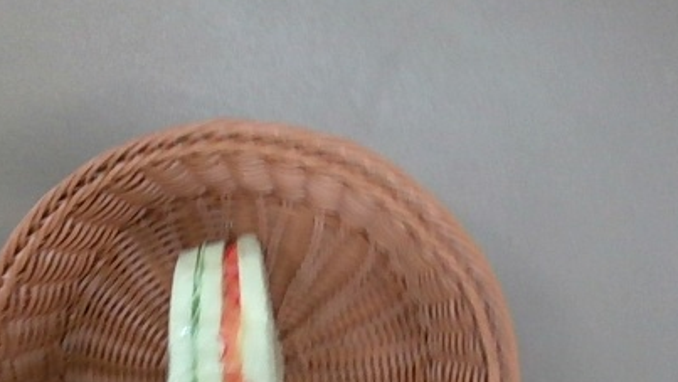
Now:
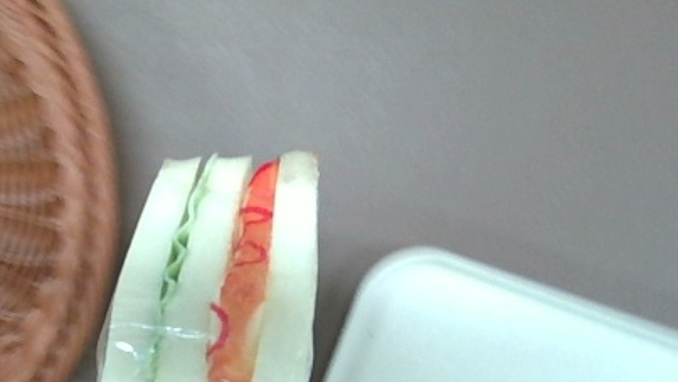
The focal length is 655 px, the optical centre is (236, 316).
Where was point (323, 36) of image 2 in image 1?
[673, 307]
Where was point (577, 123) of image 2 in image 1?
out of view
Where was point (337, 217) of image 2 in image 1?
out of view
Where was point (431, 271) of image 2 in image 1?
out of view
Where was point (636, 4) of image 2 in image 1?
out of view
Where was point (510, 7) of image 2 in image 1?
out of view
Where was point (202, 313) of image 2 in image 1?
out of view
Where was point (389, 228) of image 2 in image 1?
out of view
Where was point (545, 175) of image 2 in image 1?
out of view
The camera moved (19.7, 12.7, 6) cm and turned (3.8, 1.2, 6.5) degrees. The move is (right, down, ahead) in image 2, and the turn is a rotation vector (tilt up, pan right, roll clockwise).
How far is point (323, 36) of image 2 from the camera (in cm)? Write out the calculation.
Match in image 1: (673, 307)
Lens distortion: small
Corrected for the turn = (673, 307) rotated by (-3.8, -1.2, -6.5) degrees = (652, 302)
Shift in x = 652 - 323 = 329 px
Pixels from centre = 652 - 236 = 416 px
Depth = (focal length * move right - pixels from centre * move ahead) / shift = (655 * 19.7 - 416 * 6) / 329 = (12903.5 - 2496) / 329 = 10407.5 / 329 = 31.6 cm
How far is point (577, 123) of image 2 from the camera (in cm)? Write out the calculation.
Match in image 1: out of view, so can't triangulate
Depth ≈ 31.8 cm
